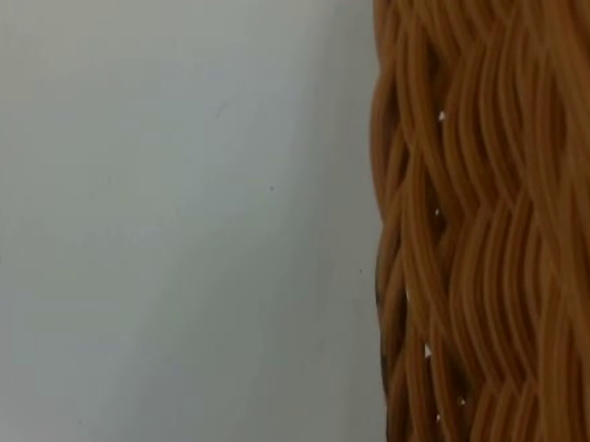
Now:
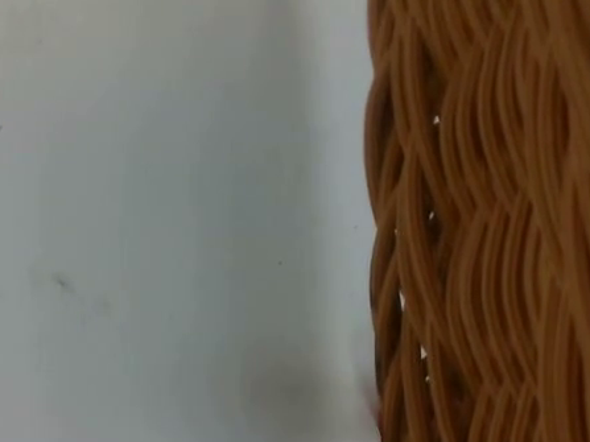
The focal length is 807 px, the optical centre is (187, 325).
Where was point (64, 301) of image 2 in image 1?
out of view
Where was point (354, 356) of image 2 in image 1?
out of view
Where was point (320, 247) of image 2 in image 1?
out of view
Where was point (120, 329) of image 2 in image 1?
out of view
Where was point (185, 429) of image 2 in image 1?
out of view
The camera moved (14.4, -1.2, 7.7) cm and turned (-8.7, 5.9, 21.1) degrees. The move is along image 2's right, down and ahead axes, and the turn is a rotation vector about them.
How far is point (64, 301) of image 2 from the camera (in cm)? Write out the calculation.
In image 1: out of view, so can't triangulate
Depth ≈ 29.9 cm
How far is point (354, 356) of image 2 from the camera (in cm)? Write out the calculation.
In image 1: out of view, so can't triangulate
Depth ≈ 36.3 cm
